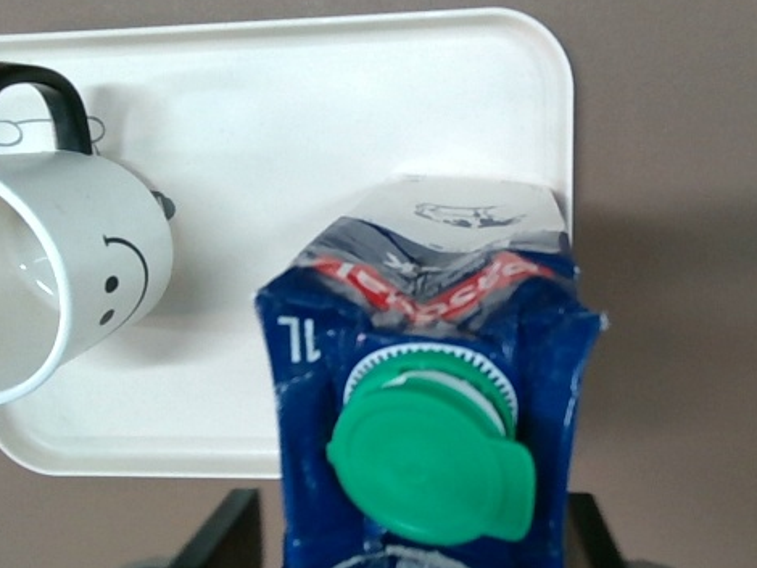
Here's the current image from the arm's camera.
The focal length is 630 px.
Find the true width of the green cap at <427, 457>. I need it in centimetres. 3.3 cm
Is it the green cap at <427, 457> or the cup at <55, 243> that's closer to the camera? The green cap
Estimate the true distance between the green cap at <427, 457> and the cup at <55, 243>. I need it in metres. 0.193 m
